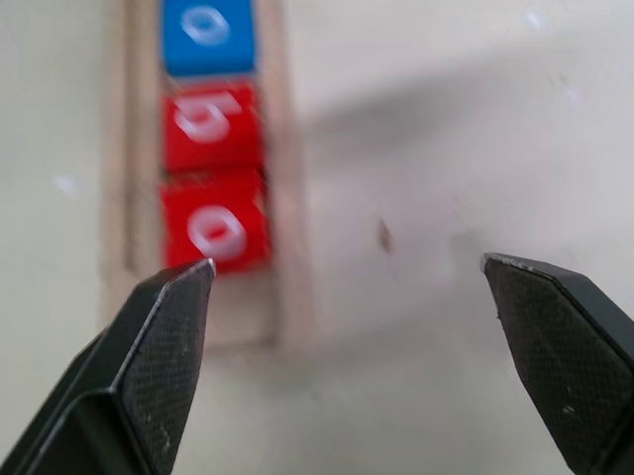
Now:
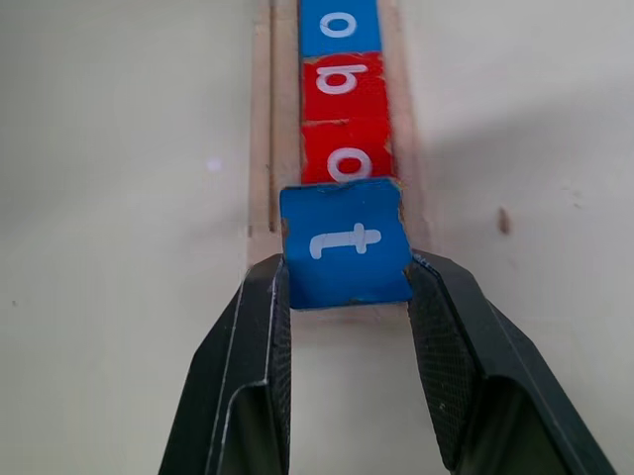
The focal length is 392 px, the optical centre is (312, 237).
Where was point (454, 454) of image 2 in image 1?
on the gripper
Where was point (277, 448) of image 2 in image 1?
on the gripper
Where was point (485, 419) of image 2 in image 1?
on the gripper
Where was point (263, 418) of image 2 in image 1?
on the gripper
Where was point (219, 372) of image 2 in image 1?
on the gripper
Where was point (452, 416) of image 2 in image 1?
on the gripper
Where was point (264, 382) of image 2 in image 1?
on the gripper
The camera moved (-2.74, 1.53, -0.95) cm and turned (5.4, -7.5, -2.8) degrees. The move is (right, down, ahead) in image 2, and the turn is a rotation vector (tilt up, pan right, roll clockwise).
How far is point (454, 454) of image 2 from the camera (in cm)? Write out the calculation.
Same point in image 1: it moves with the camera, so can't triangulate
Estimated depth ~ 6.7 cm
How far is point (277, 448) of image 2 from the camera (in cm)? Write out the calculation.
Same point in image 1: it moves with the camera, so can't triangulate
Estimated depth ~ 6.6 cm
